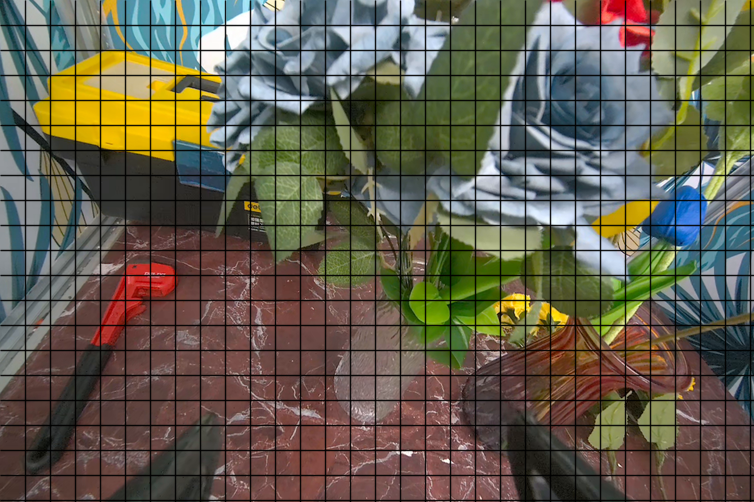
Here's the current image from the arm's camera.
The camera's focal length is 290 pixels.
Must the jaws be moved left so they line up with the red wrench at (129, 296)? yes
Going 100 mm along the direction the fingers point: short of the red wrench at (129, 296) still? yes
